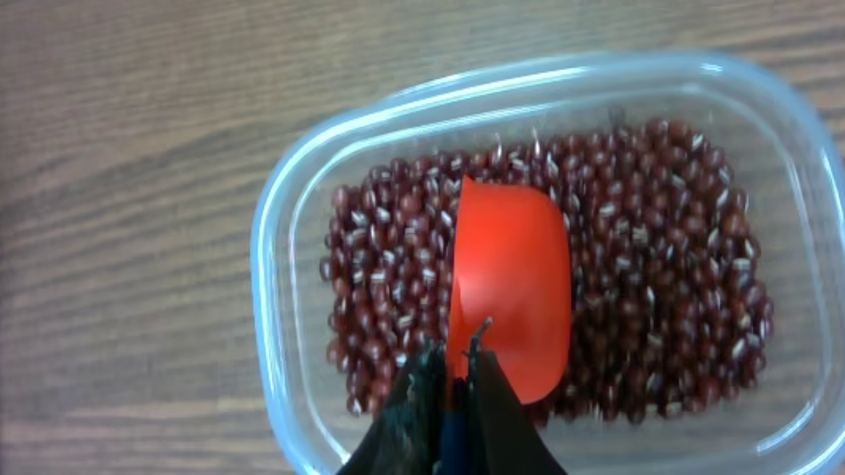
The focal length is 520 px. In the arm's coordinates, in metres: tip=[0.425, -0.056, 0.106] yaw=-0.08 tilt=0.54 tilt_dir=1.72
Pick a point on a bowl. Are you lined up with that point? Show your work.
Bowl: pixel (788, 429)
Where the gripper would land: (504, 301)
Gap right in the picture ≈ 0.103 m
Gap up in the picture ≈ -0.044 m
Picture right, in the arm's axes = (cos(yaw), sin(yaw)) = (cos(-0.08), sin(-0.08)) = (0.997, -0.080)
Picture up, in the arm's axes = (-sin(yaw), cos(yaw)) = (0.080, 0.997)
Move = gap right × picture right + gap up × picture up = 0.103 × (0.997, -0.080) + (-0.044) × (0.080, 0.997) = (0.099, -0.052) m
New position = tip + move = (0.425, -0.056) + (0.099, -0.052) = (0.524, -0.108) m
Distance to move = √(0.099² + (-0.052)²) = 0.112 m
Lined up (within 0.02 m)? 0.112 ≥ 0.02, so no
